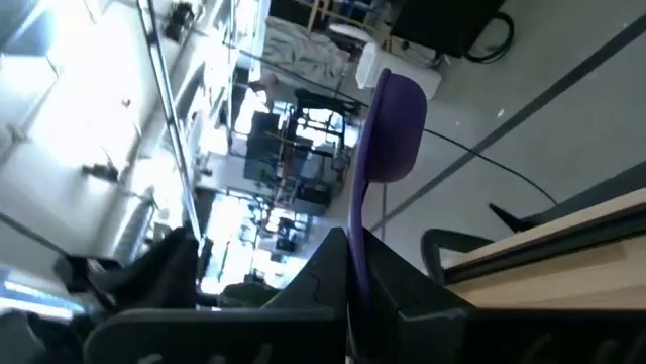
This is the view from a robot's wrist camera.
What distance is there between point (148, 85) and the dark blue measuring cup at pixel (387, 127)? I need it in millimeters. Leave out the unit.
4434
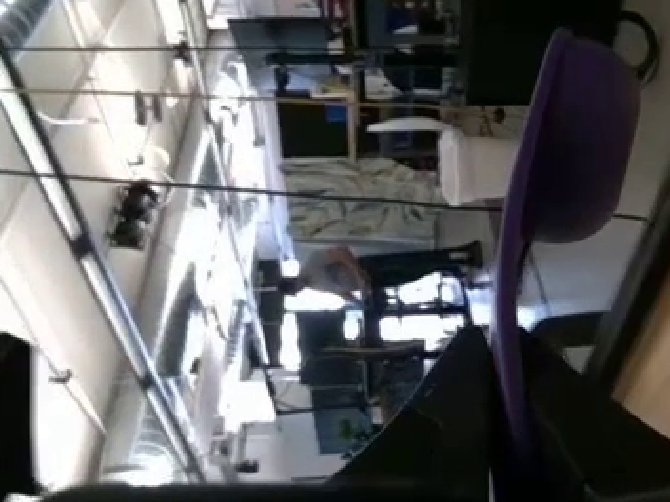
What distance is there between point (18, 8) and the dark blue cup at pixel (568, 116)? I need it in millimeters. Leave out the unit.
3700
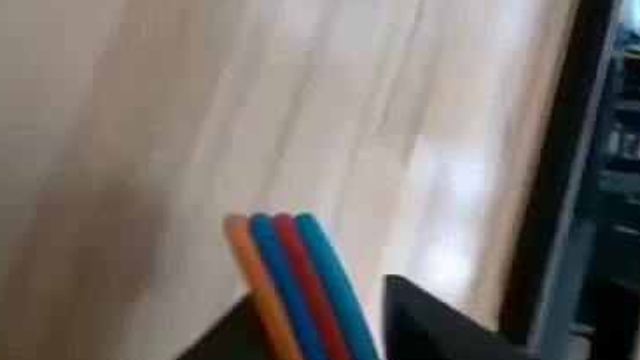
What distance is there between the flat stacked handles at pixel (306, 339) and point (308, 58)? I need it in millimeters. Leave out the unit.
63
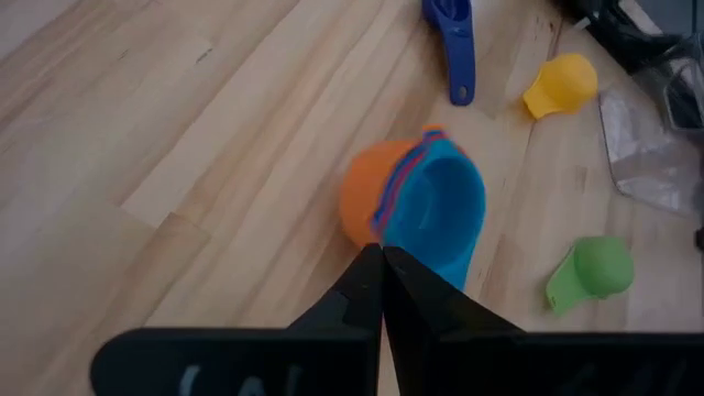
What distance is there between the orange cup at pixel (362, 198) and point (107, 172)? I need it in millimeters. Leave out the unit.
144
